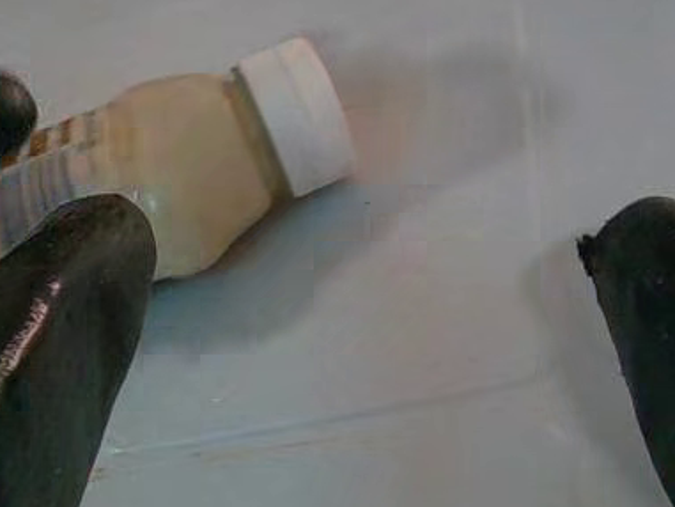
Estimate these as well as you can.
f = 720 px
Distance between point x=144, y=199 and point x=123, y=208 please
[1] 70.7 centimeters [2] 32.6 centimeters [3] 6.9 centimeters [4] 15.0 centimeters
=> 3
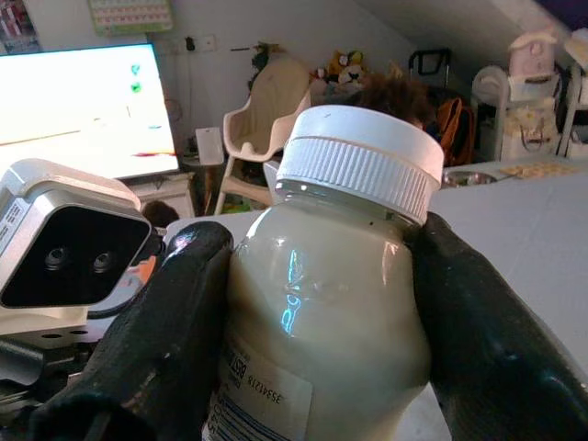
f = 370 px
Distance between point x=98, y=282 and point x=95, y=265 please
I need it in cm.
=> 0.8 centimeters
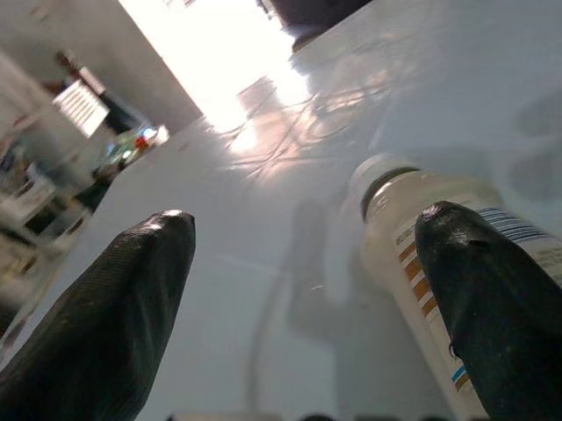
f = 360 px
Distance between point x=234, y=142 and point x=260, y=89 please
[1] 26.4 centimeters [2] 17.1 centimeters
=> 2
